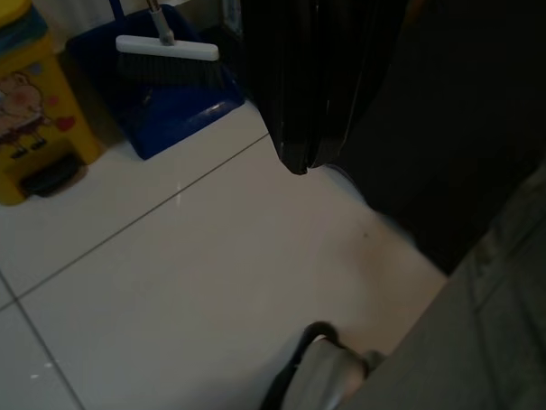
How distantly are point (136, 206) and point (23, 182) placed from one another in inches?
8.37

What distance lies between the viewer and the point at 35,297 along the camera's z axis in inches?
25.87

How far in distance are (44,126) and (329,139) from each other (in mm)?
720

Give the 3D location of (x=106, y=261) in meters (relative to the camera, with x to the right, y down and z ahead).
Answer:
(-0.316, 0.107, 0.699)

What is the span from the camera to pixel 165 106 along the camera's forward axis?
85.1 cm

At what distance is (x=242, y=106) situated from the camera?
870 mm

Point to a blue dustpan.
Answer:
(171, 116)

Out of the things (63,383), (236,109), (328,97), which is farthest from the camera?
(236,109)

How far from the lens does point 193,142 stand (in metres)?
0.824

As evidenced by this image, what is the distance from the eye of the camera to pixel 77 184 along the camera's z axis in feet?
2.496

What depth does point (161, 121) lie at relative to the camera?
83.4 centimetres

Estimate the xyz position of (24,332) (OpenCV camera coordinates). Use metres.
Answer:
(-0.423, 0.217, 0.629)

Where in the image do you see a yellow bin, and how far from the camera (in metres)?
(28, 120), 0.618 metres

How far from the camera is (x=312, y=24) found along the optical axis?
62 mm

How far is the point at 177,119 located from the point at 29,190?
329 millimetres

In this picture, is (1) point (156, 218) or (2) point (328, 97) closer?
(2) point (328, 97)

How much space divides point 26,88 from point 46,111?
5.7 centimetres

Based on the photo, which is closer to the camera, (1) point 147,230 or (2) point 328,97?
(2) point 328,97

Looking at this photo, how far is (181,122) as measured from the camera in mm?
837
